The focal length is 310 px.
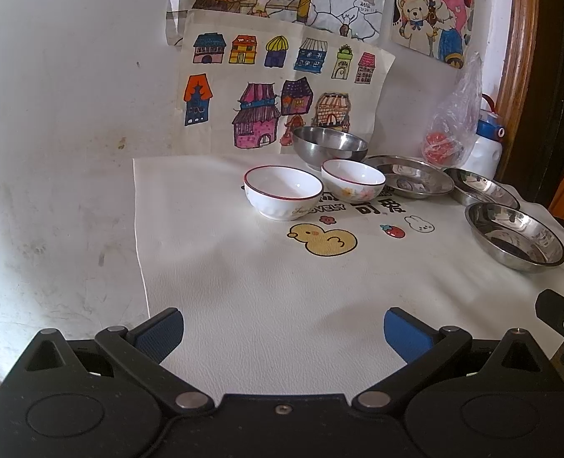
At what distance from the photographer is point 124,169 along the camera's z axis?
0.43 metres

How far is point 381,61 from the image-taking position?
504mm

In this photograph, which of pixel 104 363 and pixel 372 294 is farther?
pixel 372 294

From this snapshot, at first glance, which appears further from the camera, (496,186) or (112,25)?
(496,186)

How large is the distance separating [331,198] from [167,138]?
263mm

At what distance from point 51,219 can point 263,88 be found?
1.346ft

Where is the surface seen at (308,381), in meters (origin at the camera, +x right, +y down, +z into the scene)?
(0.016, 0.091, 0.171)

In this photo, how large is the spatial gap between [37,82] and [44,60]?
36 millimetres

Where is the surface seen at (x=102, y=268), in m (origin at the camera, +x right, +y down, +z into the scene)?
(-0.316, 0.067, 0.482)

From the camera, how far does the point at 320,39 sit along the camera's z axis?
45.4cm

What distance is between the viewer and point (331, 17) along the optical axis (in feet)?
1.45

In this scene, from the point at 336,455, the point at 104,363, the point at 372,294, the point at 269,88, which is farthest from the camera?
the point at 269,88

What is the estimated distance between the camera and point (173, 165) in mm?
410

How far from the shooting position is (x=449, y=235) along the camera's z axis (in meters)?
0.35

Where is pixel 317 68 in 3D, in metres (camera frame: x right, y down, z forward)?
(0.059, -0.271, 0.474)

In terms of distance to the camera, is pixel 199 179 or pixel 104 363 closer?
pixel 104 363

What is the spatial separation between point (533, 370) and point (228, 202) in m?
0.32

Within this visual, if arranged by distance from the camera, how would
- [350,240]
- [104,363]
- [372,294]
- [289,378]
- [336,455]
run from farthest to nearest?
[350,240] > [372,294] > [289,378] > [104,363] > [336,455]

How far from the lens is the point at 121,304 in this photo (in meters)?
0.53

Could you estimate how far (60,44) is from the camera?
0.31 metres

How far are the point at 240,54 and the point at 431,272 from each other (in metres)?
0.40

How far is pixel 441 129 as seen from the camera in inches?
23.43

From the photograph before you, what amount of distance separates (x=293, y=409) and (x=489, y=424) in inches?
1.65
